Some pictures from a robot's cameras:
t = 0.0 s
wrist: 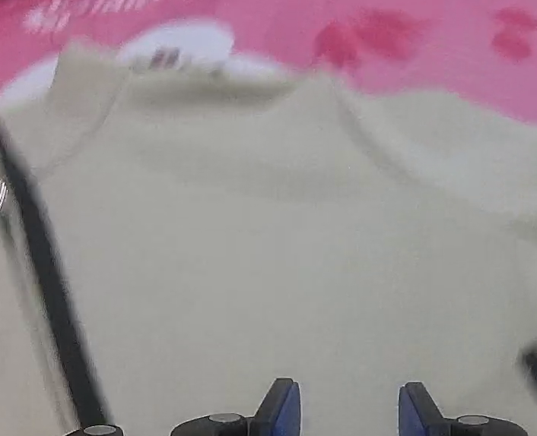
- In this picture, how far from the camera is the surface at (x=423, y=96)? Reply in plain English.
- Roughly 33.3 cm.
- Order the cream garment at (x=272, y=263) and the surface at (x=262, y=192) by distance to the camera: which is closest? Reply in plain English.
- The cream garment at (x=272, y=263), by the look of it.
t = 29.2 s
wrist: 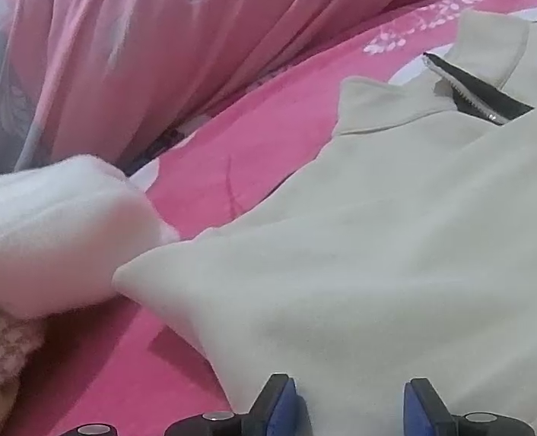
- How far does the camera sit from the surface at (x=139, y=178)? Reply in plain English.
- About 59.7 cm from the camera.
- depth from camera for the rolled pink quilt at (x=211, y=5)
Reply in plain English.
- It's about 59.1 cm away.
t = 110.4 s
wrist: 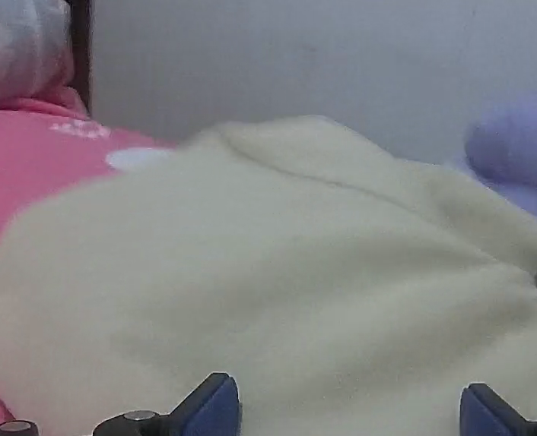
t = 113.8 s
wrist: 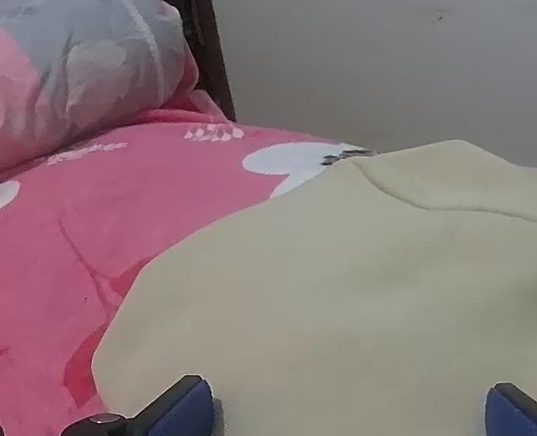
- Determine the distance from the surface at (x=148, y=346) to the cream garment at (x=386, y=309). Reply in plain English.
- approx 8.3 cm
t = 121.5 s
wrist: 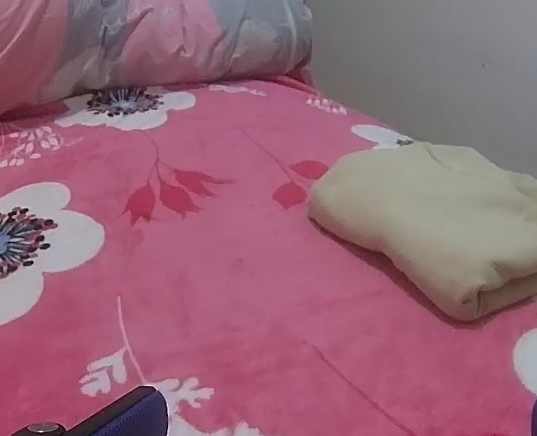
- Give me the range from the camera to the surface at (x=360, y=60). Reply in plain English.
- 185.9 cm, roughly.
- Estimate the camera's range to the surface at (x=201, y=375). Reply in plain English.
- 37.4 cm from the camera.
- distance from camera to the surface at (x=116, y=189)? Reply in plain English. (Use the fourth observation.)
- The surface at (x=116, y=189) sits about 50.5 cm away.
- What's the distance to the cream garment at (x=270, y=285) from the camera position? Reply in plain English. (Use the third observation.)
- I'd say 18.0 cm.
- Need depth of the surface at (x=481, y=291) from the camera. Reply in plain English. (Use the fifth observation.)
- About 41.9 cm.
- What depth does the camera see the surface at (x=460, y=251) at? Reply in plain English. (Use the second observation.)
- The depth is 18.9 cm.
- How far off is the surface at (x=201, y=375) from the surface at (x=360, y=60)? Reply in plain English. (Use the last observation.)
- roughly 165.7 cm
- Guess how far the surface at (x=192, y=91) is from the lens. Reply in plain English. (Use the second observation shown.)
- The camera is 63.7 cm from the surface at (x=192, y=91).
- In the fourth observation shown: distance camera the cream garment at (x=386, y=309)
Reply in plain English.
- 16.7 cm, roughly.
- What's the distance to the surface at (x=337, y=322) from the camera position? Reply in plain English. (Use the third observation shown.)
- 16.7 cm from the camera.
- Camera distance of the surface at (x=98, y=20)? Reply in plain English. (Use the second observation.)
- It's 55.1 cm away.
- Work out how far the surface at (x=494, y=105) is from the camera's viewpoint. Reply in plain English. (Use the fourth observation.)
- It's 106.3 cm away.
